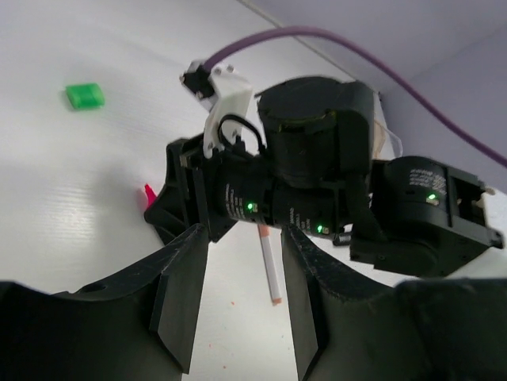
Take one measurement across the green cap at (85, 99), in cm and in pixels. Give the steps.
Real span ≈ 2.5 cm
Opposite edges: (84, 84), (86, 108)
Span in pixels = √((86 − 84)² + (108 − 84)²) = 24 px
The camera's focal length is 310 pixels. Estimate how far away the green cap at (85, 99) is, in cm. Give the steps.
Depth = focal length × real span ÷ span in pixels = 310 × 2.5 ÷ 24 = 32.3 cm
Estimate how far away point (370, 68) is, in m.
0.86
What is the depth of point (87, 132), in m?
0.33
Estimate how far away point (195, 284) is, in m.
0.12
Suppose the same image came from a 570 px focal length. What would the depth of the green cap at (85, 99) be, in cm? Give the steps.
Depth = focal length × real span ÷ span in pixels = 570 × 2.5 ÷ 24 = 59.4 cm
